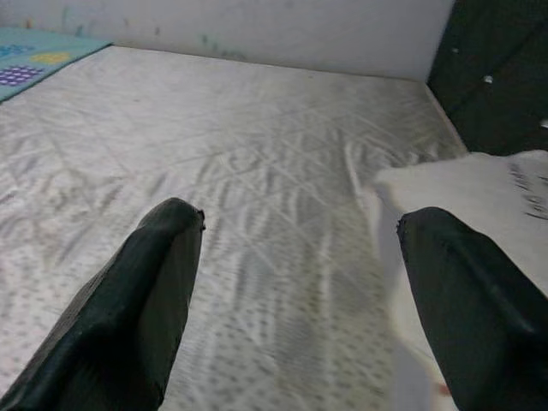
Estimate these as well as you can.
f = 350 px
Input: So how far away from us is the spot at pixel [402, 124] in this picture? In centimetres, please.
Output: About 98.2 cm
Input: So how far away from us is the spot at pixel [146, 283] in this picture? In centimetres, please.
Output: About 6.5 cm
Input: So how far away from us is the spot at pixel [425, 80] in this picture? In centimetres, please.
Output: About 123.6 cm
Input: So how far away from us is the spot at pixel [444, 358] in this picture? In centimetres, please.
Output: About 8.0 cm
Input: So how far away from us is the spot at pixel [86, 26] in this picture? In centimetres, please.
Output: About 133.0 cm
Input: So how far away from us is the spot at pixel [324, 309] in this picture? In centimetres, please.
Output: About 51.6 cm
